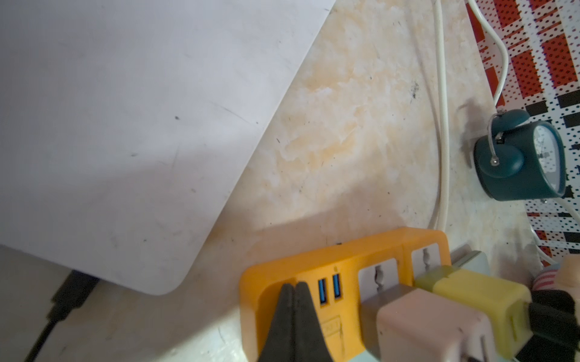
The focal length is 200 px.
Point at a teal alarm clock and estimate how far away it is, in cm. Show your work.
Position in the image: (518, 156)
Edge pixels: (516, 109), (521, 199)
Span in the image = √((521 - 516)² + (199 - 109)²) = 90 px
Physical span ≈ 9.8 cm
Distance = focal length · physical span / span in the image = 200 · 9.8 / 90 = 21.8 cm
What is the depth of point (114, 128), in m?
0.087
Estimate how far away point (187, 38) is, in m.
0.104
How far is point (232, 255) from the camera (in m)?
0.116
